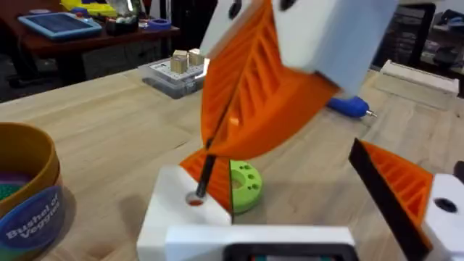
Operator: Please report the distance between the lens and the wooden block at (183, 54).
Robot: 59.6cm.
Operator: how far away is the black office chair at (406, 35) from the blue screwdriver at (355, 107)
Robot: 129.1cm.
